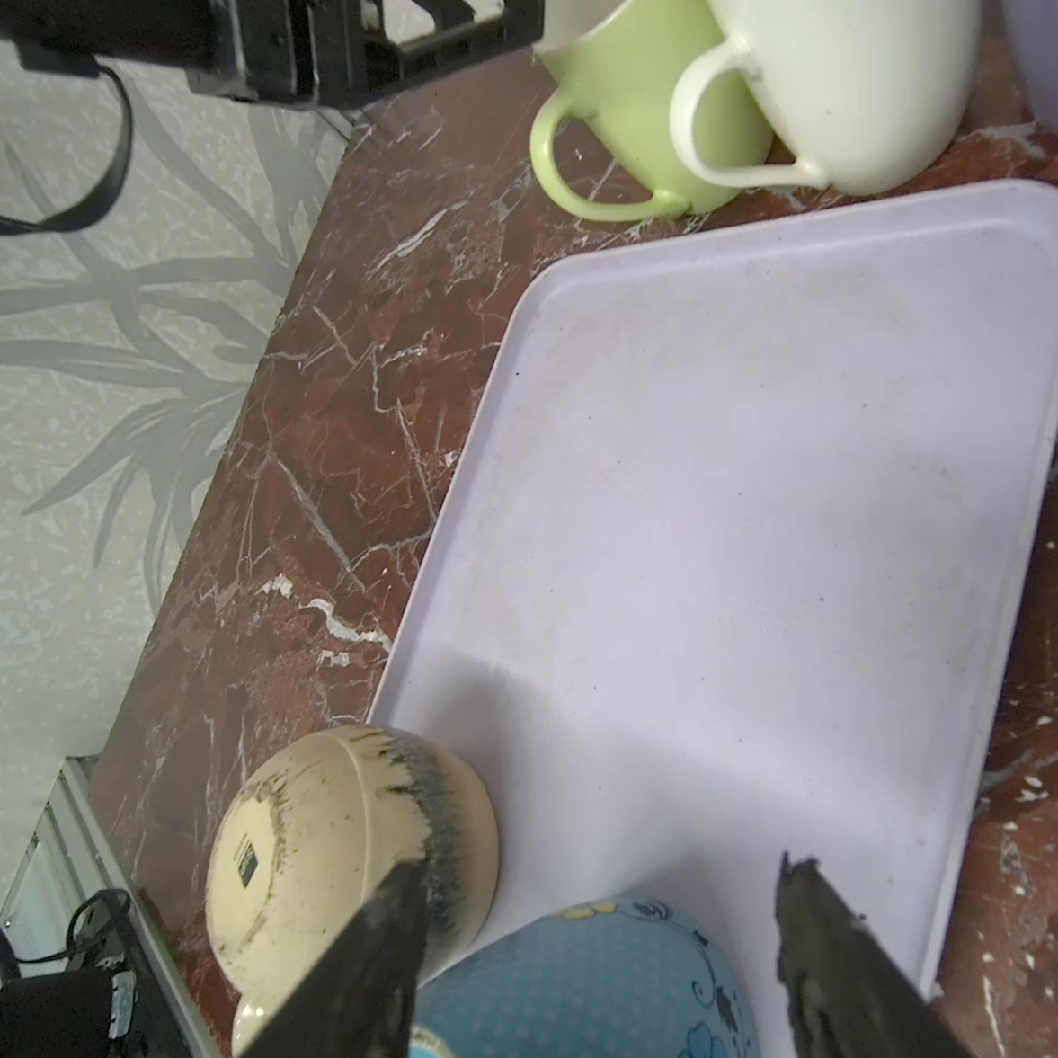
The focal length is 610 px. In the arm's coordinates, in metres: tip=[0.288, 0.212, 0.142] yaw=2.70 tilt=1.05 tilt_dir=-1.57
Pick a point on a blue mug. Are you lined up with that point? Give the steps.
Blue mug: at (607, 991)
Going straight down, the gripper lands at: (835, 863)
Offset right in the picture ≈ -0.047 m
Offset up in the picture ≈ -0.028 m
Picture right, in the arm's axes = (cos(yaw), sin(yaw)) = (cos(2.70), sin(2.70)) = (-0.904, 0.427)
Picture up, in the arm's axes = (-sin(yaw), cos(yaw)) = (-0.427, -0.904)
Move = offset right · picture right + offset up · picture up = -0.047 · (-0.904, 0.427) + (-0.028) · (-0.427, -0.904) = (0.054, 0.005) m
New position = tip + move = (0.288, 0.212) + (0.054, 0.005) = (0.342, 0.217) m
Length of the move = √(0.054² + 0.005²) = 0.054 m
Lined up (within 0.02 m)? 0.054 ≥ 0.02, so no
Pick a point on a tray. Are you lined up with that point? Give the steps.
Tray: at (702, 645)
Going straight down, the gripper lands at: (835, 863)
Offset right in the picture ≈ -0.038 m
Offset up in the picture ≈ 0.071 m
Picture right, in the arm's axes = (cos(yaw), sin(yaw)) = (cos(2.70), sin(2.70)) = (-0.904, 0.427)
Picture up, in the arm's axes = (-sin(yaw), cos(yaw)) = (-0.427, -0.904)
Move = offset right · picture right + offset up · picture up = -0.038 · (-0.904, 0.427) + 0.071 · (-0.427, -0.904) = (0.004, -0.080) m
New position = tip + move = (0.288, 0.212) + (0.004, -0.080) = (0.292, 0.132) m
Length of the move = √(0.004² + (-0.080)²) = 0.080 m
Lined up (within 0.02 m)? 0.080 ≥ 0.02, so no
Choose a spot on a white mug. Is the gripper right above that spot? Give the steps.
White mug: at (858, 73)
Going straight down, the gripper lands at: (835, 863)
Offset right in the picture ≈ 0.065 m
Offset up in the picture ≈ 0.219 m
Picture right, in the arm's axes = (cos(yaw), sin(yaw)) = (cos(2.70), sin(2.70)) = (-0.904, 0.427)
Picture up, in the arm's axes = (-sin(yaw), cos(yaw)) = (-0.427, -0.904)
Move = offset right · picture right + offset up · picture up = 0.065 · (-0.904, 0.427) + 0.219 · (-0.427, -0.904) = (-0.152, -0.170) m
New position = tip + move = (0.288, 0.212) + (-0.152, -0.170) = (0.136, 0.042) m
Length of the move = √((-0.152)² + (-0.170)²) = 0.228 m
Lined up (within 0.02 m)? 0.228 ≥ 0.02, so no
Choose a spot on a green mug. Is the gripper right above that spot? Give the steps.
Green mug: at (618, 54)
Going straight down, the gripper lands at: (835, 863)
Offset right in the picture ≈ -0.007 m
Offset up in the picture ≈ 0.260 m
Picture right, in the arm's axes = (cos(yaw), sin(yaw)) = (cos(2.70), sin(2.70)) = (-0.904, 0.427)
Picture up, in the arm's axes = (-sin(yaw), cos(yaw)) = (-0.427, -0.904)
Move = offset right · picture right + offset up · picture up = -0.007 · (-0.904, 0.427) + 0.260 · (-0.427, -0.904) = (-0.105, -0.238) m
New position = tip + move = (0.288, 0.212) + (-0.105, -0.238) = (0.183, -0.026) m
Length of the move = √((-0.105)² + (-0.238)²) = 0.260 m
Lined up (within 0.02 m)? 0.260 ≥ 0.02, so no
